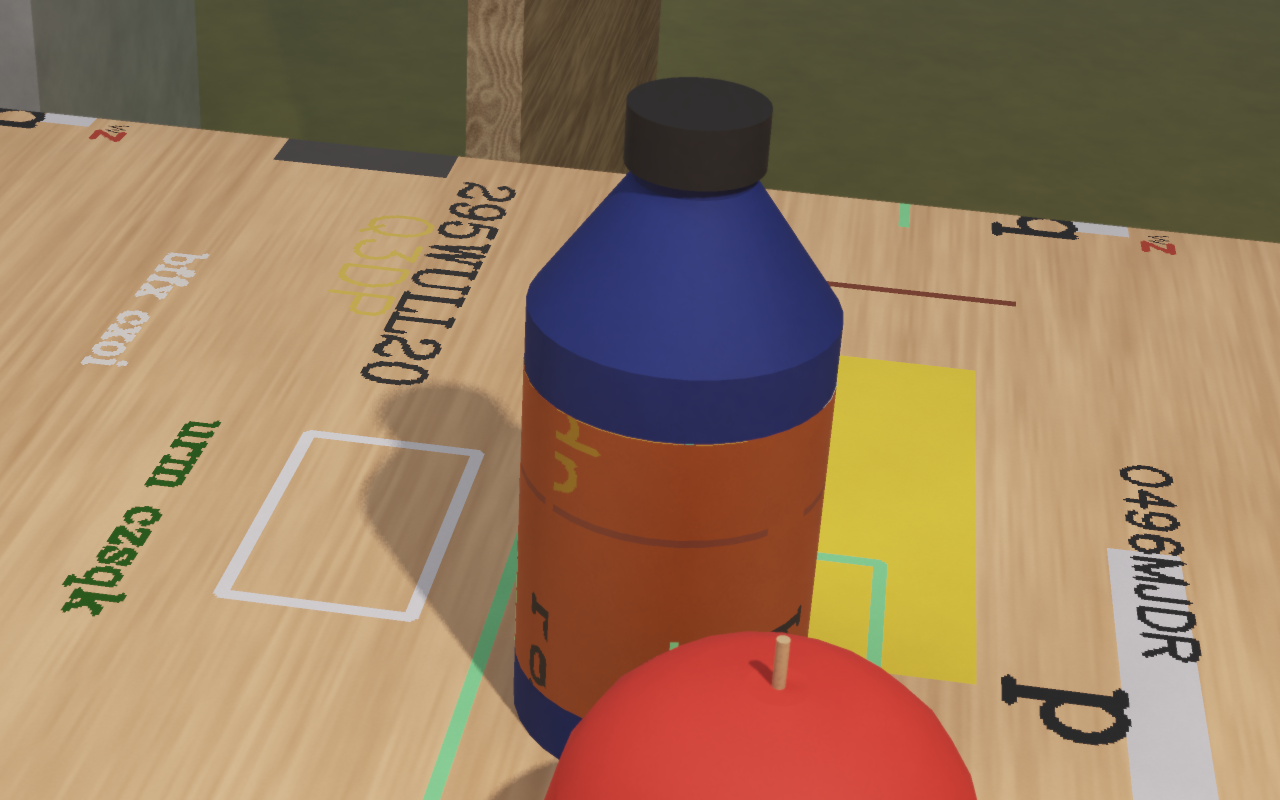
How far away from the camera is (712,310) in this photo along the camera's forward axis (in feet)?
1.389

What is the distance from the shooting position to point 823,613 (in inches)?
21.10

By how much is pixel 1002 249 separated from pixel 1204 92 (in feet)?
6.674

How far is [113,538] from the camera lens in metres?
0.548

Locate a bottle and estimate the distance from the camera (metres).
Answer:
[670,411], 0.425 metres

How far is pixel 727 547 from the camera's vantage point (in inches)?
17.44

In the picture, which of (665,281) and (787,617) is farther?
(787,617)

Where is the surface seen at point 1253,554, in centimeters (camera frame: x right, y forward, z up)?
(16.7, 57.2, -4.2)

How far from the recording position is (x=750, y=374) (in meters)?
0.424

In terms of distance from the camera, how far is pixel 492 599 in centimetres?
53.3

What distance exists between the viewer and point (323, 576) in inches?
21.18

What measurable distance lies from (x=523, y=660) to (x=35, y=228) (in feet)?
1.019

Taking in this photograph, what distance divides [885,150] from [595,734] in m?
2.092

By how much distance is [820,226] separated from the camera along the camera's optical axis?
74.5 centimetres

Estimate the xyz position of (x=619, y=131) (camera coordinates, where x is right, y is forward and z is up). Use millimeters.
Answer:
(-19, 1899, 242)

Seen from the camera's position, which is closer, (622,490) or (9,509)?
(622,490)

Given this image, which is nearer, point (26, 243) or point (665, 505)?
point (665, 505)

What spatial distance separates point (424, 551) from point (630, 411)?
14.0cm
